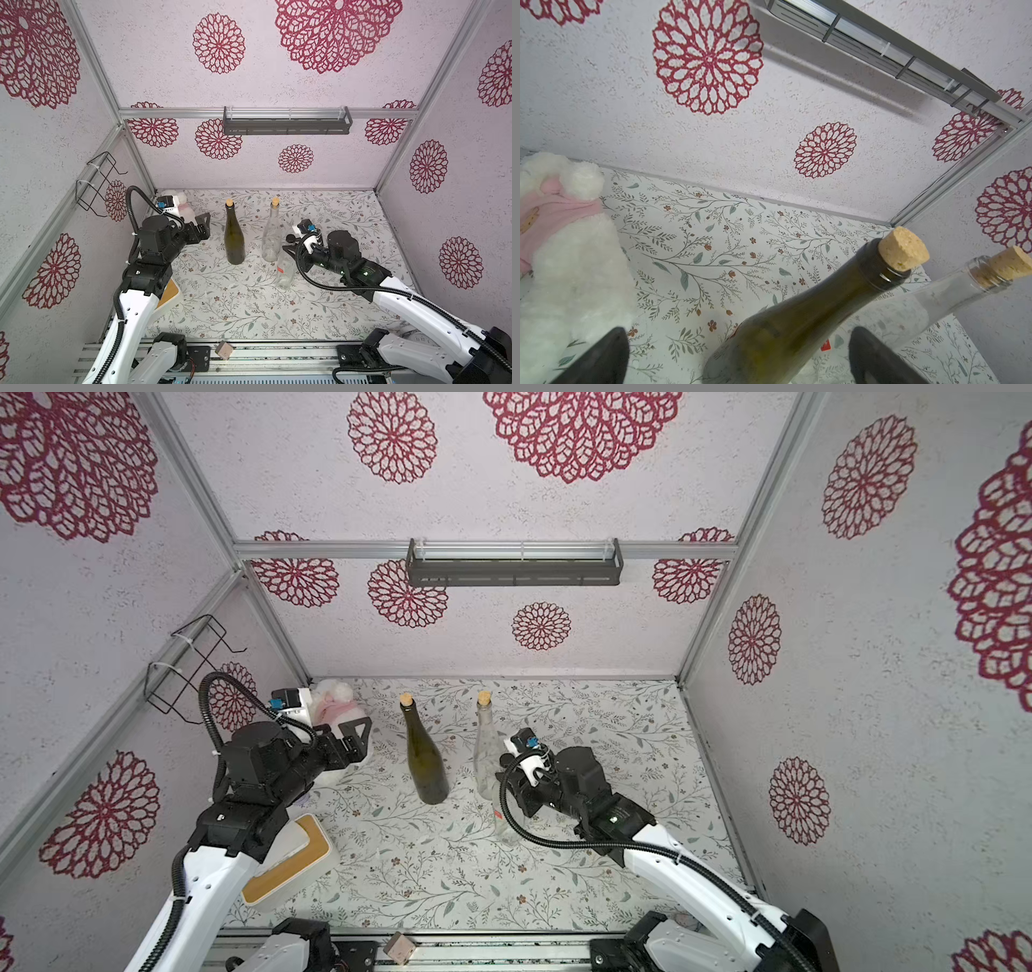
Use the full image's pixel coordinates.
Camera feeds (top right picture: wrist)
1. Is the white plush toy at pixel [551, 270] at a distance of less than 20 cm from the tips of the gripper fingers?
No.
